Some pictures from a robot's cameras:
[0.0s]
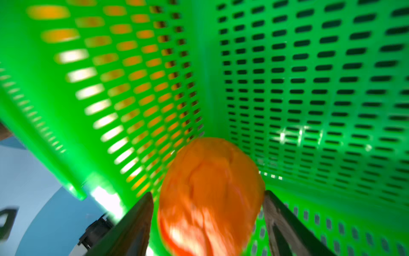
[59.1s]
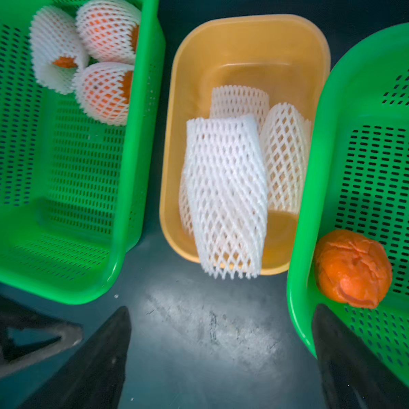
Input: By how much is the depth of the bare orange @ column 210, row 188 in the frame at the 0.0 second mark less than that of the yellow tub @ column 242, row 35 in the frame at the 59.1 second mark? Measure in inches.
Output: 6.7
